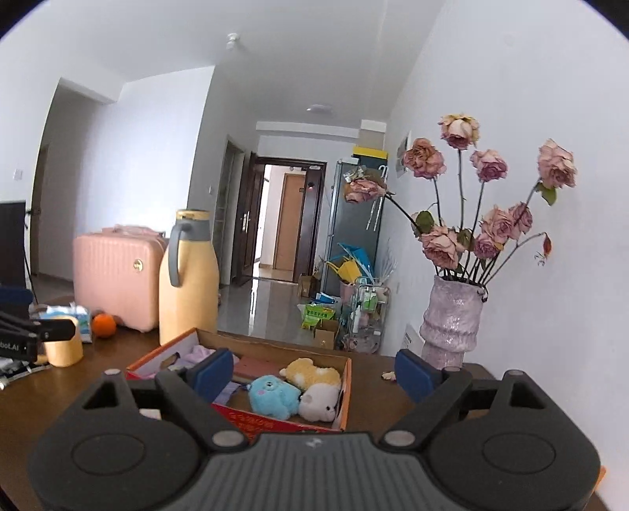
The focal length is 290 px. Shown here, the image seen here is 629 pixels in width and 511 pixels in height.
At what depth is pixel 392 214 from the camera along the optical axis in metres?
2.507

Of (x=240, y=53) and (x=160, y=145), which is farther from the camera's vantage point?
(x=160, y=145)

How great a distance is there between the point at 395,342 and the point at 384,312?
0.444 meters

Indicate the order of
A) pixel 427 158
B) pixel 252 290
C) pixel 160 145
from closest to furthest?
pixel 427 158 < pixel 160 145 < pixel 252 290

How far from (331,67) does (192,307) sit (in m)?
2.888

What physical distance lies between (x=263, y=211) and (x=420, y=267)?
13.174ft

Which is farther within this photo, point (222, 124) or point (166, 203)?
point (222, 124)

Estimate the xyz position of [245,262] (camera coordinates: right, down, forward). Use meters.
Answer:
(-1.148, -0.318, 4.753)

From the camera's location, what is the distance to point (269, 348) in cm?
56.1

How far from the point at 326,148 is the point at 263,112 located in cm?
125.5

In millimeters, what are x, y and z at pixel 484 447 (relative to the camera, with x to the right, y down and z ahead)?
(39, 38, 51)

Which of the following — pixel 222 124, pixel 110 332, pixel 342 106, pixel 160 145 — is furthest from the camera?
pixel 342 106

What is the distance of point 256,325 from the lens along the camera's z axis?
3036 mm

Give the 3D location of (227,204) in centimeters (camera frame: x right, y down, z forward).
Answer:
(-127.2, -112.2, 400.7)

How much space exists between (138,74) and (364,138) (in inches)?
120.79

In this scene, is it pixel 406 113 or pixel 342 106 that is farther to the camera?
pixel 342 106

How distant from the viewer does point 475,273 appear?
1.741 ft

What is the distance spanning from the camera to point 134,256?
597 millimetres

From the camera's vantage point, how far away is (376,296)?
2119 millimetres

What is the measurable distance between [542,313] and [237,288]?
413.8 centimetres

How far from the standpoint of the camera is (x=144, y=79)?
242.4 centimetres

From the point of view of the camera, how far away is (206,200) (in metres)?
3.176

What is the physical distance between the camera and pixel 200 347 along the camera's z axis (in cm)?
54.6
